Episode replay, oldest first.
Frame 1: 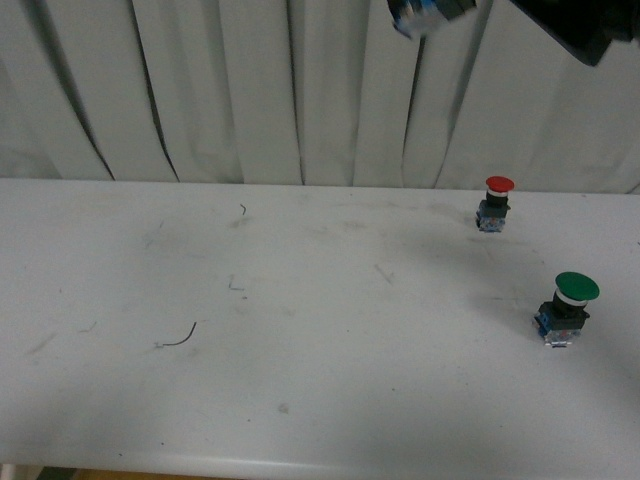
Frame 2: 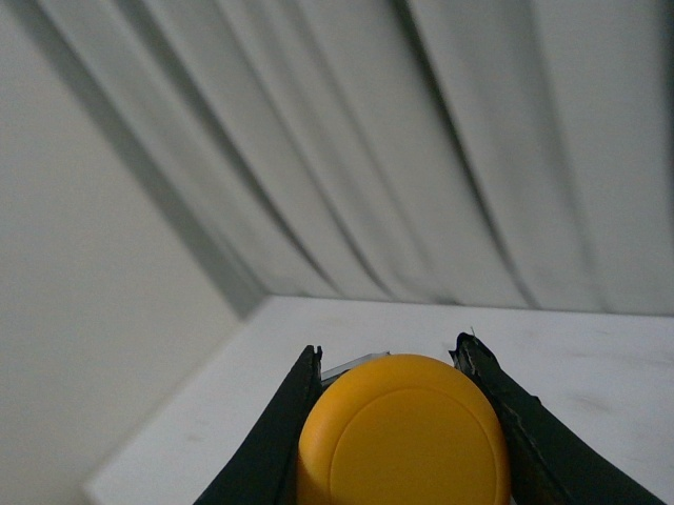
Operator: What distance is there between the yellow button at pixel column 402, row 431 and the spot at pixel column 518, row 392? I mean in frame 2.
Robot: 26 millimetres
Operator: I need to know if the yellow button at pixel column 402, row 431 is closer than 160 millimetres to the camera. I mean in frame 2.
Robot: Yep
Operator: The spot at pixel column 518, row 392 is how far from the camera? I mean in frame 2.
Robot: 80 millimetres
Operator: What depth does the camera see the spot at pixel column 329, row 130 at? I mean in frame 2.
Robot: 494 millimetres
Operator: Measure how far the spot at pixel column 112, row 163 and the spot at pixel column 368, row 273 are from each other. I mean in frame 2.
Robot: 501 millimetres
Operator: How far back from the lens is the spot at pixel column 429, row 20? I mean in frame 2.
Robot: 338 millimetres
